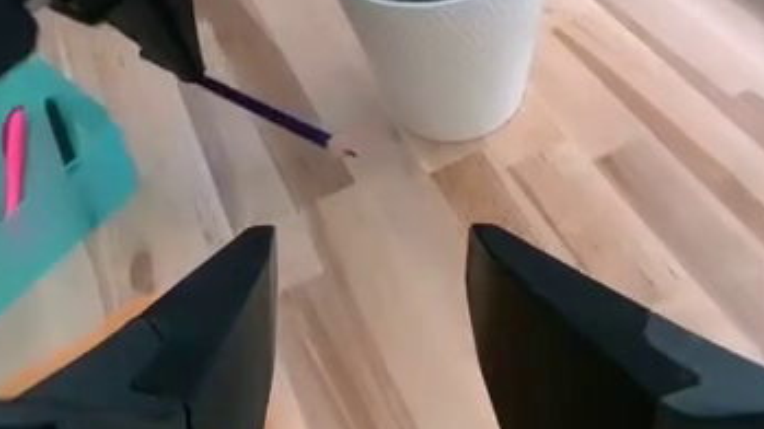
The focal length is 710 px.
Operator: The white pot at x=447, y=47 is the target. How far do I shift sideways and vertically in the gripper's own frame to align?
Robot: right 6.2 cm, down 3.6 cm
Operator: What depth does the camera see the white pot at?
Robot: about 38.7 cm
